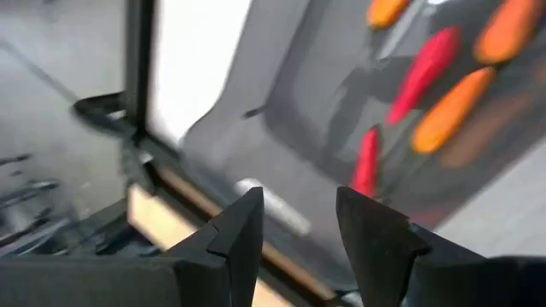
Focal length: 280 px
What is the forward (approach-axis) distance from the jaw tips to the orange carrot at (442, 120)?
62 mm
What is the forward (approach-axis) distance from the jaw tips to the red pepper at (437, 55)?
67 mm
Report the horizontal and vertical correction that brings the gripper in line with the red pepper at (437, 55).
right: 80 mm, up: 56 mm
Give me the side offset to the orange carrot at (442, 120), measured from the fingertips.
right: 87 mm
Vertical misalignment, gripper frame, to the orange carrot at (442, 120): how much and which way?
up: 20 mm
